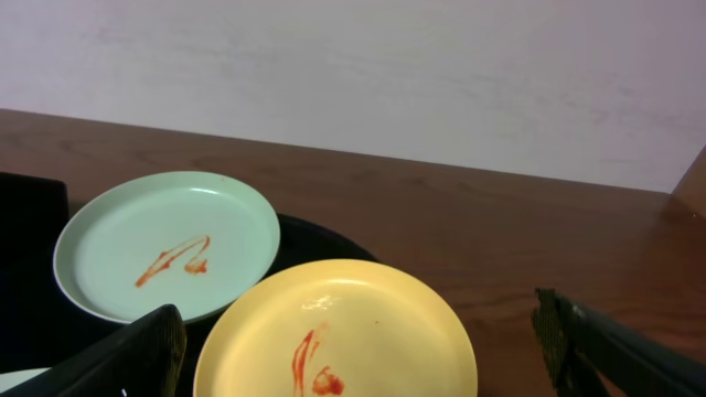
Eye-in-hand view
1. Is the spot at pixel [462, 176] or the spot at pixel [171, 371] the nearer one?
spot at pixel [171, 371]
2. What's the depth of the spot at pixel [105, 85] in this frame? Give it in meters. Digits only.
0.574
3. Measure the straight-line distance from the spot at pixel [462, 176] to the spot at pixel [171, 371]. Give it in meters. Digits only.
0.558
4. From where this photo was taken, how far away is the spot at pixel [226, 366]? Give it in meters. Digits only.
0.245
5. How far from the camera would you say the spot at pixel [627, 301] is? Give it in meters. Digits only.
0.371
